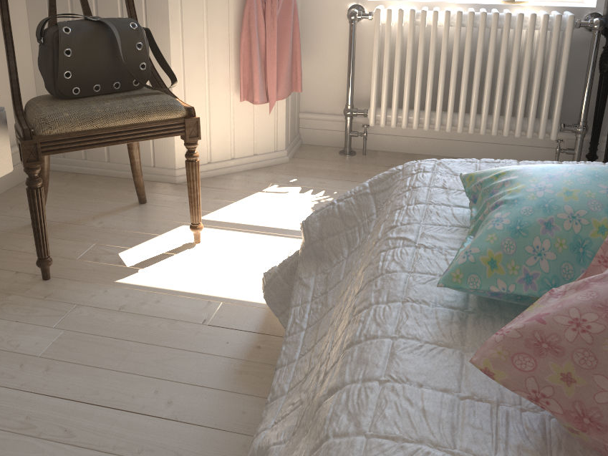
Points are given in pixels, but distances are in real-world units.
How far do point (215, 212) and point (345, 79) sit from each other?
1.01m

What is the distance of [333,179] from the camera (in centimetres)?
262

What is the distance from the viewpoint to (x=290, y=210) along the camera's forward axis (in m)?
2.33

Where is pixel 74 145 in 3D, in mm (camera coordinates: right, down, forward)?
(-644, -229, 1742)

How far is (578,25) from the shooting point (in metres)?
2.48

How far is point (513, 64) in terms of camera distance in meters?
2.55

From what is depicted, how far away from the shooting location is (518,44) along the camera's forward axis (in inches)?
98.7

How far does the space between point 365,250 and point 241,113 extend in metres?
1.58

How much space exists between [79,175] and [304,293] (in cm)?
165

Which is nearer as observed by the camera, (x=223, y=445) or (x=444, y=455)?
(x=444, y=455)

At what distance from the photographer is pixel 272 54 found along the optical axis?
2.50m

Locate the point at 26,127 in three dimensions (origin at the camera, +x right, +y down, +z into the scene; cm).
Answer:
(-75, -27, 168)

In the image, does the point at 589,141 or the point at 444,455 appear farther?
the point at 589,141

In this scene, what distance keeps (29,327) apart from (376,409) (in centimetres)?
124

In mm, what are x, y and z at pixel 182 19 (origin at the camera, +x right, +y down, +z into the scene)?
(-459, -786, 2309)

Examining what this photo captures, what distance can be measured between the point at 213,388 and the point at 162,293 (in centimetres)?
43

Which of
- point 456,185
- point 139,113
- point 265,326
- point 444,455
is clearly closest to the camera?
point 444,455

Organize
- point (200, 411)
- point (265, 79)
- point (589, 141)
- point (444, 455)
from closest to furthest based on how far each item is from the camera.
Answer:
point (444, 455) → point (200, 411) → point (265, 79) → point (589, 141)

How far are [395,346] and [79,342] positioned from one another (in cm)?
107

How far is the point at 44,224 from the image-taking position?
177cm

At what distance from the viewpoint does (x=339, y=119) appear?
295 cm

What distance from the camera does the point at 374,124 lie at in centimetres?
278
